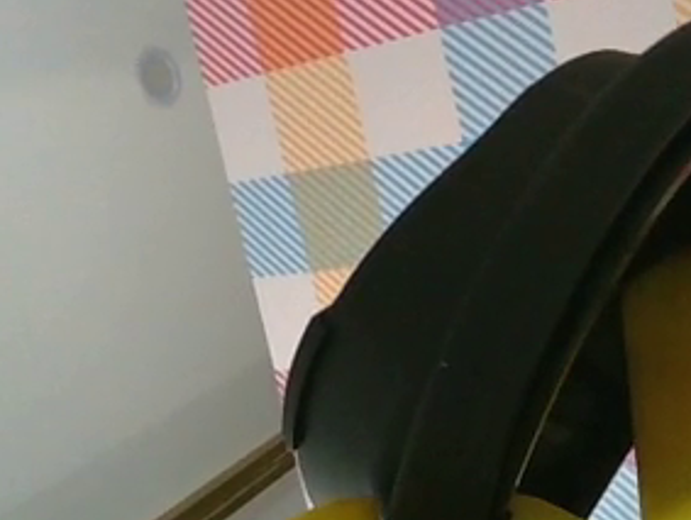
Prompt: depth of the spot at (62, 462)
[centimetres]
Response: Looks like 199.8 cm.

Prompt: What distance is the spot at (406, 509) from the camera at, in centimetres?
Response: About 8.7 cm.

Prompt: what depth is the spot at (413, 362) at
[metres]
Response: 0.100 m.

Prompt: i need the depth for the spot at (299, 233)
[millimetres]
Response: About 830 mm.

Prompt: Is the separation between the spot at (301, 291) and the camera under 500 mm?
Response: no

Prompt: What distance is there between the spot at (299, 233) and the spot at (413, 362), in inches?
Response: They're about 28.9 in apart.

